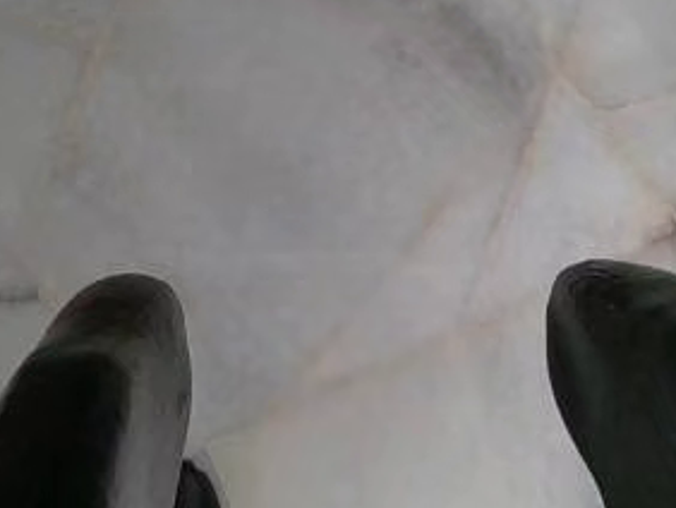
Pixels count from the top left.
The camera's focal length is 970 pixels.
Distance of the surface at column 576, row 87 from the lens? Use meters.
0.703 m.
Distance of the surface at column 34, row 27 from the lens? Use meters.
0.690 m.
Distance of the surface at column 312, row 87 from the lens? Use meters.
0.693 m.
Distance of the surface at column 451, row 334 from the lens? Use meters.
0.671 m.
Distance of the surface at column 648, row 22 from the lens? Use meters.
0.714 m.
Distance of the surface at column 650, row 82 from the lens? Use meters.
0.707 m.
